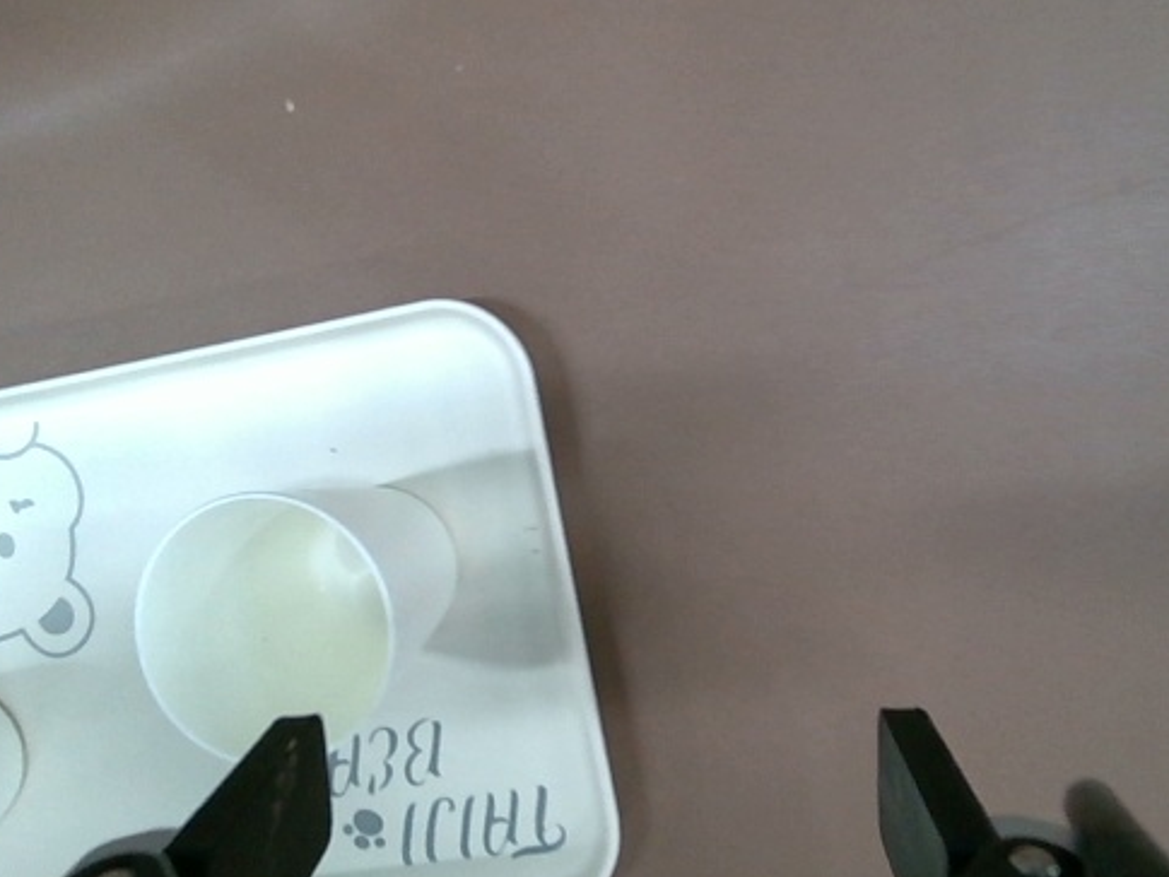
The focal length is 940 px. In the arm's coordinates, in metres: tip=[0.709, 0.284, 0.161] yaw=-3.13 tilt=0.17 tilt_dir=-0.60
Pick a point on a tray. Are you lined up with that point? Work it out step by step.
Tray: pixel (34, 497)
Spot straight below the gripper: (695, 550)
Offset right in the image ≈ -0.253 m
Offset up in the image ≈ 0.017 m
Image right, in the arm's axes = (cos(yaw), sin(yaw)) = (cos(-3.13), sin(-3.13)) = (-1.000, -0.012)
Image up, in the arm's axes = (-sin(yaw), cos(yaw)) = (0.012, -1.000)
Move = offset right * image right + offset up * image up = -0.253 * (-1.000, -0.012) + 0.017 * (0.012, -1.000) = (0.253, -0.014) m
Target = tip + move = (0.709, 0.284) + (0.253, -0.014) = (0.962, 0.270) m
Length of the move = sqrt(0.253^2 + (-0.014)^2) = 0.253 m
Lined up (within 0.02 m)? 0.253 >= 0.02, so no
